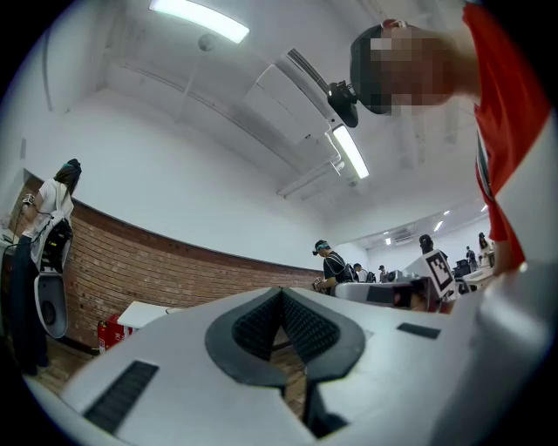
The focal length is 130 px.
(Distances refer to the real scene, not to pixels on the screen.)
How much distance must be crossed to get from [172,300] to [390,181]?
198.69 inches

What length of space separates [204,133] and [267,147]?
1.12 meters

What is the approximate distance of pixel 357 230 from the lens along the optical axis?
3413 mm

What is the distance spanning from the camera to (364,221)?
3352mm

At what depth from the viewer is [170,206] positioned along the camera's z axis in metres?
1.24

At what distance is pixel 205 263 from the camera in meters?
1.49

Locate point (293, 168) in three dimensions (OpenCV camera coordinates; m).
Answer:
(0.297, -1.151, 2.599)

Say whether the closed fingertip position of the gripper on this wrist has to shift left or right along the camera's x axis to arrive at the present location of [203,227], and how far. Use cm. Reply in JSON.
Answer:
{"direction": "left", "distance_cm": 92.6}

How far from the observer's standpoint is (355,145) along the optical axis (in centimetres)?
176.0

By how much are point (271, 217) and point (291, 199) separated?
91.6 cm

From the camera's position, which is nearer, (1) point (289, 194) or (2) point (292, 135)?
(2) point (292, 135)

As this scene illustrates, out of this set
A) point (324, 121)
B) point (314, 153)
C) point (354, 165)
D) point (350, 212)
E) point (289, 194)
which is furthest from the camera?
point (350, 212)

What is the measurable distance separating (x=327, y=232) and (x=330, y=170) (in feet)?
7.43

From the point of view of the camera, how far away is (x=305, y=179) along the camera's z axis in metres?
2.46

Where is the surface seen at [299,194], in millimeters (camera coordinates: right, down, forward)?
(541, -778, 3416)

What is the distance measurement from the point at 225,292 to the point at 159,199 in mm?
1386

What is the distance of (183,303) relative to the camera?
1148 millimetres

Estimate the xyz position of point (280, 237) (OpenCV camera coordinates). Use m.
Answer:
(0.024, 0.249, 2.430)

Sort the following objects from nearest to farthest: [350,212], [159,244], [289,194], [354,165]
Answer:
[159,244], [354,165], [289,194], [350,212]

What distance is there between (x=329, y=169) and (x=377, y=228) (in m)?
2.27

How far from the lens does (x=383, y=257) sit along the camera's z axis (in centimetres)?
460.0

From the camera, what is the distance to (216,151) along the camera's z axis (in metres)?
1.92

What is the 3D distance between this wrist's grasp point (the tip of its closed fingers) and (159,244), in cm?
171.3

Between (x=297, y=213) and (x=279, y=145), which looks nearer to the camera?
(x=279, y=145)

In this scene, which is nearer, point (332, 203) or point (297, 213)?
point (297, 213)

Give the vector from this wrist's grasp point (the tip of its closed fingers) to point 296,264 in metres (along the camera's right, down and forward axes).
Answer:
(0.326, 0.744, 2.411)

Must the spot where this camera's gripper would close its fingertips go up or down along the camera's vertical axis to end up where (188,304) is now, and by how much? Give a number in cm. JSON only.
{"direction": "down", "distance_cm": 85.8}
